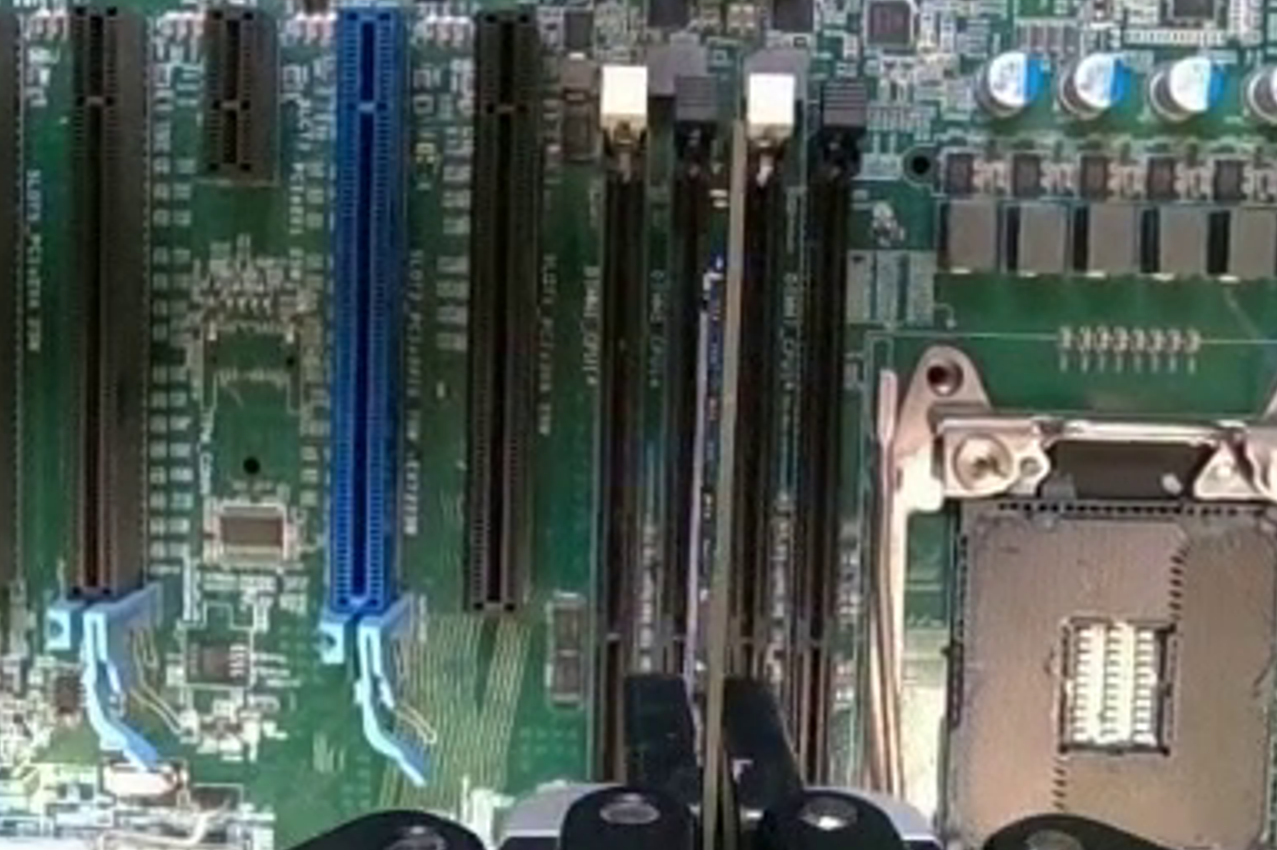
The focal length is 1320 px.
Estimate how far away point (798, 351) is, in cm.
20.1
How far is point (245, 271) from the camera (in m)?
0.205
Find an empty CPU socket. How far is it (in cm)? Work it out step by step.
Pixel: (1118, 661)
Endpoints: (960, 670), (1276, 689)
Apparent size = √((1276 − 960)² + (689 − 670)²) = 317 px
Physical size ≈ 4.9 cm
Depth = focal length × physical size / apparent size = 1320 × 4.9 / 317 = 20.4 cm
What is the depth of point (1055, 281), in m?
0.200
